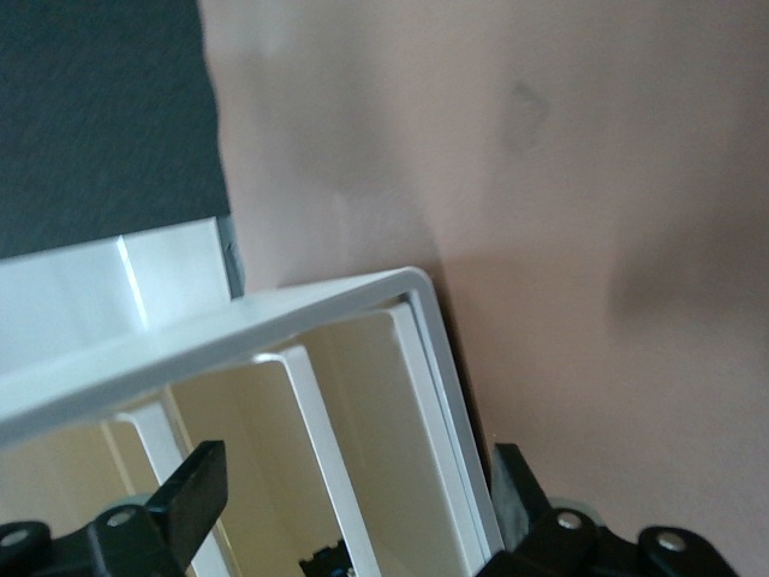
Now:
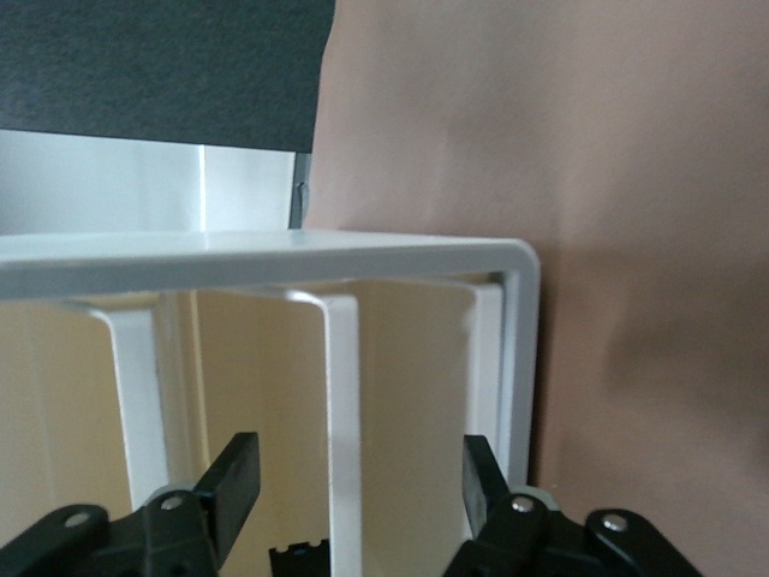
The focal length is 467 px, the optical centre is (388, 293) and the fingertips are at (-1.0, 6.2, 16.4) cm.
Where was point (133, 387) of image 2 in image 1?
[163, 462]
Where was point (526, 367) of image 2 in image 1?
[447, 357]
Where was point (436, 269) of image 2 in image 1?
[356, 307]
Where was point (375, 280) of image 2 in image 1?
[315, 328]
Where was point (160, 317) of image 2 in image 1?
[166, 405]
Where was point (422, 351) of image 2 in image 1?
[367, 369]
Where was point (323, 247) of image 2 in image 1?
[269, 316]
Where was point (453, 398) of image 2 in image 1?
[403, 399]
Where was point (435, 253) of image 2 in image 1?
[353, 294]
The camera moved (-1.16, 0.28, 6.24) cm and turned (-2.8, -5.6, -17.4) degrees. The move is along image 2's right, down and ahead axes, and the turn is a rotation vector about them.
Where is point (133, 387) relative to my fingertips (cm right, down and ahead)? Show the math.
Match in image 1: (163, 462)
Lens distortion: small
With the camera's turn undone = (163, 462) rotated by (2.8, 5.6, 17.4) degrees = (185, 366)
Parallax in x = 185 - 133 = 52 px
Pixels from centre = 185 - 388 = -203 px
Depth = (focal length * move right - pixels from centre * move ahead) / parallax = (467 * (-1.16) - (-203) * 6.24) / 52 = (-541.72 - (-1266.72)) / 52 = 725 / 52 = 13.9 cm
Right of the camera = (x - centre x) * depth / focal length = (133 - 388) * 13.9 / 467 = -7.6 cm
Down from the camera = (y - centre y) * depth / focal length = (387 - 293) * 13.9 / 467 = 2.8 cm
Offset = (right, down, depth) - fingertips = (-7.6, 2.8, 13.9) - (-1.0, 6.2, 16.4) = (-6.6, -3.4, -2.5) cm
Between the fingers? no
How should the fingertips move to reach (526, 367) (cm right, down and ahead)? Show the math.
Match in image 1: (447, 357)
Lens distortion: small
With the camera's turn undone = (447, 357) rotated by (2.8, 5.6, 17.4) degrees = (474, 357)
Parallax in x = 474 - 526 = -52 px
Pixels from centre = 474 - 388 = 86 px
Depth = (focal length * move right - pixels from centre * move ahead) / parallax = (467 * (-1.16) - 86 * 6.24) / (-52) = (-541.72 - 536.64) / (-52) = -1078.36 / (-52) = 20.7 cm
Right of the camera = (x - centre x) * depth / focal length = (526 - 388) * 20.7 / 467 = 6.1 cm
Down from the camera = (y - centre y) * depth / focal length = (367 - 293) * 20.7 / 467 = 3.3 cm
Offset = (right, down, depth) - fingertips = (6.1, 3.3, 20.7) - (-1.0, 6.2, 16.4) = (7.1, -2.9, 4.3) cm
Between the fingers? no
